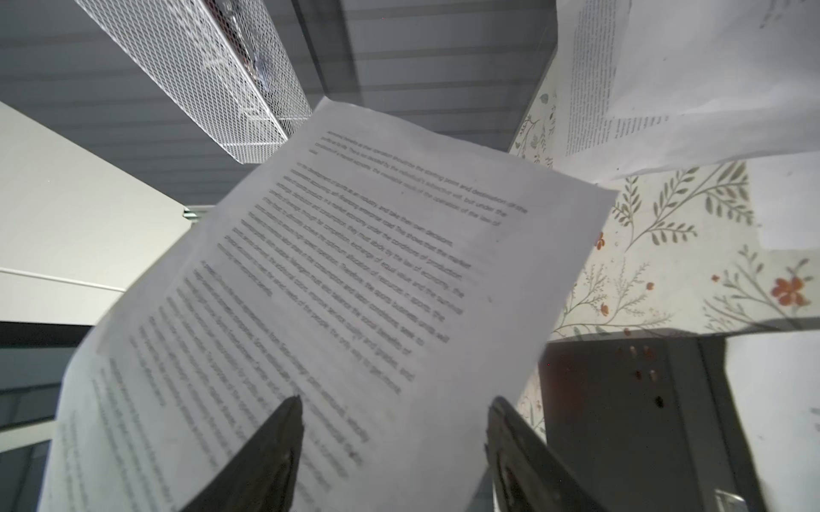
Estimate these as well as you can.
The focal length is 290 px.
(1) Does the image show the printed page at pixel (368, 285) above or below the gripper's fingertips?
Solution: Above.
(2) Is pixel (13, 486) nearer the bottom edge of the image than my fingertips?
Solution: Yes.
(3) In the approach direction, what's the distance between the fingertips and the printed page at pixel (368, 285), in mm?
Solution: Roughly 56 millimetres.
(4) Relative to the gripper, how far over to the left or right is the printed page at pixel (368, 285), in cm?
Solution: 1.2 centimetres left.
